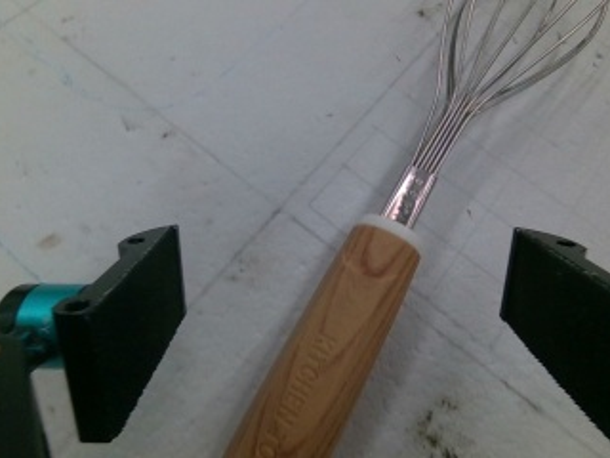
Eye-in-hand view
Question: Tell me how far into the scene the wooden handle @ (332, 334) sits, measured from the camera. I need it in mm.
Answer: It's 101 mm away.

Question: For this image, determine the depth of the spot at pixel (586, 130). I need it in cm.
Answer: Maybe 15.6 cm.

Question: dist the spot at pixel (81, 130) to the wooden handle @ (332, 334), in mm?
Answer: Somewhere around 106 mm.

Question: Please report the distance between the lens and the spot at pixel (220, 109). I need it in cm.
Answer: About 14.4 cm from the camera.

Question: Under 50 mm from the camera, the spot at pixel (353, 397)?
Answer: no

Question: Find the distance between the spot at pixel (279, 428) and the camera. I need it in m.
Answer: 0.095 m.

